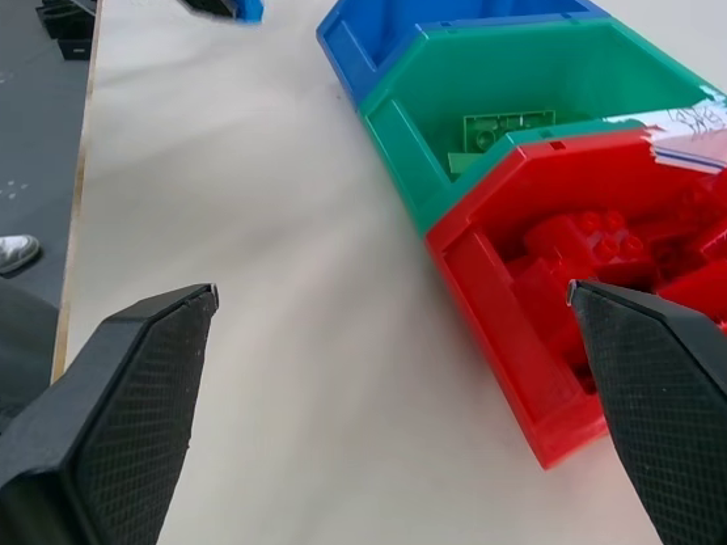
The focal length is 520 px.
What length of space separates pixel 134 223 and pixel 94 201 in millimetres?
33

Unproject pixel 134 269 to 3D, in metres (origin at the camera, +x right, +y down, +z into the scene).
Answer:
(-0.121, -0.002, 0.274)

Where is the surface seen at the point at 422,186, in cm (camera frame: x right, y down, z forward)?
(3.1, -4.5, 26.7)

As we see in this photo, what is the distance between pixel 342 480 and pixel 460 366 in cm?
7.5

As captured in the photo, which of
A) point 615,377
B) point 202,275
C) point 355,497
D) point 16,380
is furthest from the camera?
point 16,380

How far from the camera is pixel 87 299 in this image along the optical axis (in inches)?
10.17

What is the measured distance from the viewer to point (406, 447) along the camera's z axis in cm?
21.6

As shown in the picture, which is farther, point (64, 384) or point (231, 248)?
point (231, 248)

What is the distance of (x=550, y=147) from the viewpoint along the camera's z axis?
228 mm

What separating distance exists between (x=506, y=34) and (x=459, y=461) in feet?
0.816

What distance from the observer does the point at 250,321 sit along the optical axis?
0.255 meters

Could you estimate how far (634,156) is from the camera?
0.243m

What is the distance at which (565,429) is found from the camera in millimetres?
181

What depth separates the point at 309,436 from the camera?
21.8cm

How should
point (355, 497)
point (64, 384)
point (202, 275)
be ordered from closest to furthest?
point (64, 384)
point (355, 497)
point (202, 275)

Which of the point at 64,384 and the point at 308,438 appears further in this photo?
the point at 308,438

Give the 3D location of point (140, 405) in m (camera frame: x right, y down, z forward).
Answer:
(-0.030, 0.018, 0.069)

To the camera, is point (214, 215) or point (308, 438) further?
point (214, 215)

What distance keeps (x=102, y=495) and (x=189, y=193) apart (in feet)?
0.908

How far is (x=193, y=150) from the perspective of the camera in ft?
1.131

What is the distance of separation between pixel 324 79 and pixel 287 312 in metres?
0.233

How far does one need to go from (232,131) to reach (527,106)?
8.12 inches

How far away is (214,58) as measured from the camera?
0.430m
